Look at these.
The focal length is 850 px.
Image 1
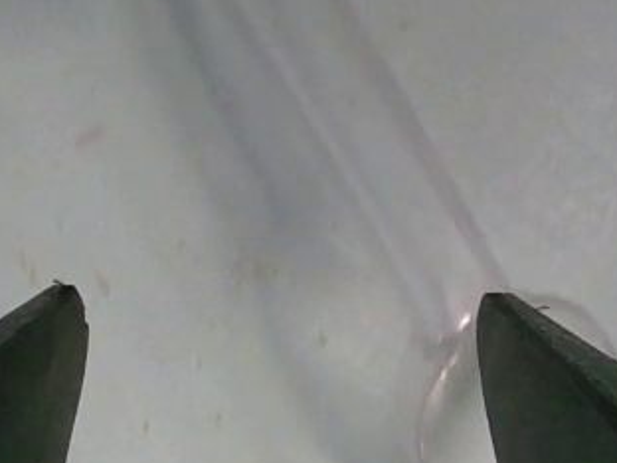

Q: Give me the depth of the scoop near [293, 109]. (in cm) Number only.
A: 21.5
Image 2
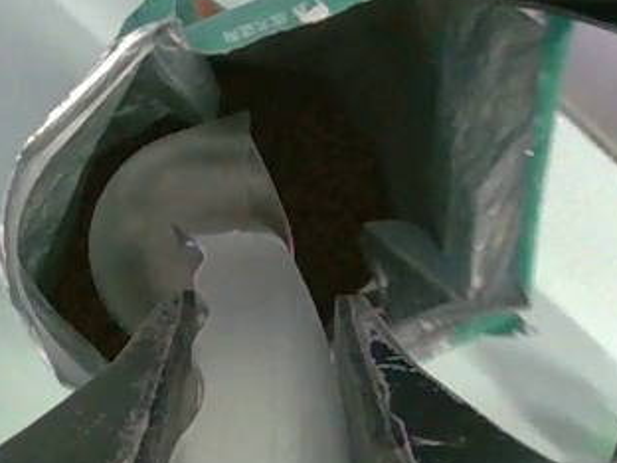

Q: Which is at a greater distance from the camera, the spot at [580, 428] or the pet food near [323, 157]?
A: spot at [580, 428]
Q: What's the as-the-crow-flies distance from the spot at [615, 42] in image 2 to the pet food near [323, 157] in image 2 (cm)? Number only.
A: 60.0
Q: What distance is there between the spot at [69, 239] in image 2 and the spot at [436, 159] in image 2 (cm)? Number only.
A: 10.6
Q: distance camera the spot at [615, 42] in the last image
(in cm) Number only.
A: 77.6
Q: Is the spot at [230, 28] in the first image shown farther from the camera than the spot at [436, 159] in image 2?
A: no
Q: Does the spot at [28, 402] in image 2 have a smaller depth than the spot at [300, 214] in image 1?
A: no
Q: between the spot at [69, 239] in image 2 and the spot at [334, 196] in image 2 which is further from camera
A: spot at [334, 196] in image 2
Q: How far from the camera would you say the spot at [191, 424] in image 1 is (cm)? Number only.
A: 23.1
